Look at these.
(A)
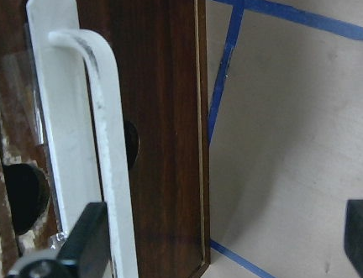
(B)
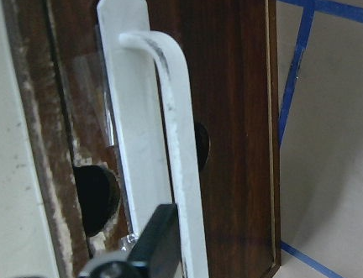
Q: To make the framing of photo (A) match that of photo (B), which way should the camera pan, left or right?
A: left
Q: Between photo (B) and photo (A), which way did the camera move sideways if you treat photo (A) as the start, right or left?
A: left
